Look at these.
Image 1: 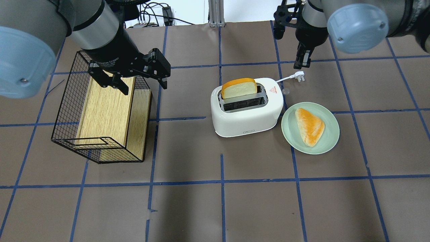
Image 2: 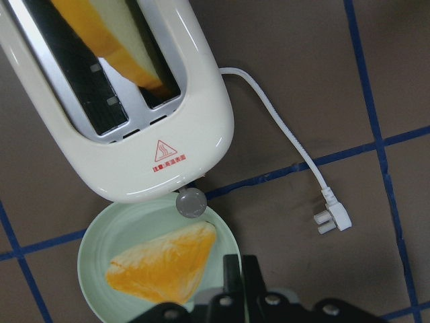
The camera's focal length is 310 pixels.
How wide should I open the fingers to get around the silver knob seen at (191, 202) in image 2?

~24 mm

